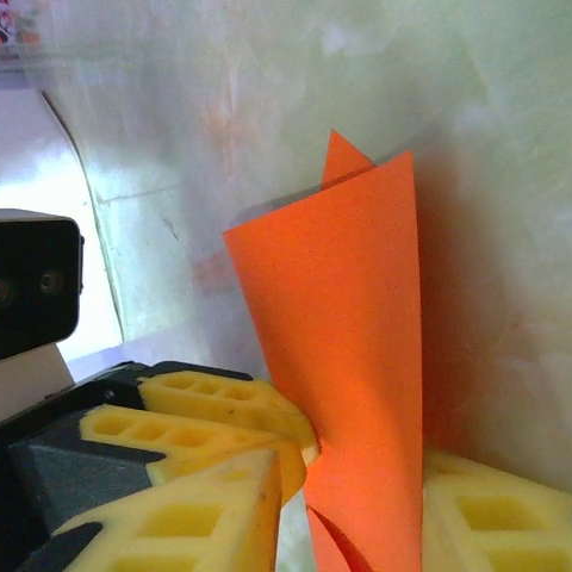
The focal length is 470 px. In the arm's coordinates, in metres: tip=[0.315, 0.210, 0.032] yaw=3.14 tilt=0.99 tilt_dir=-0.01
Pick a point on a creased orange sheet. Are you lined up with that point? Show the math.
Creased orange sheet: pixel (325, 265)
Where the gripper would land if it went straight down: (384, 445)
Gap right in the image ≈ -0.022 m
Gap up in the image ≈ 0.034 m
Image right, in the arm's axes = (cos(yaw), sin(yaw)) = (cos(3.14), sin(3.14)) = (-1.000, 0.002)
Image up, in the arm's axes = (-sin(yaw), cos(yaw)) = (-0.002, -1.000)
Move = gap right × image right + gap up × image up = -0.022 × (-1.000, 0.002) + 0.034 × (-0.002, -1.000) = (0.022, -0.034) m
Goal = tip + move = (0.315, 0.210) + (0.022, -0.034) = (0.337, 0.176) m
Distance to move = √(0.022² + (-0.034)²) = 0.040 m
Lined up (within 0.02 m)? 0.040 ≥ 0.02, so no
